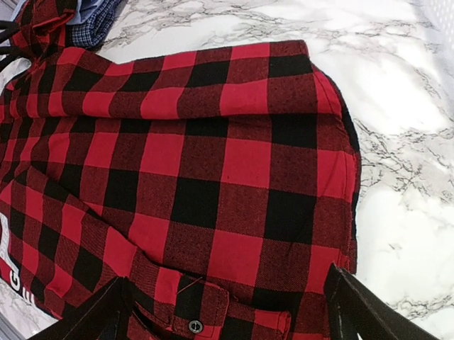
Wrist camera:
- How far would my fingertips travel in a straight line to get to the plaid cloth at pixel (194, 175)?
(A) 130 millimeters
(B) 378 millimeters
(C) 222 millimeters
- (A) 130 millimeters
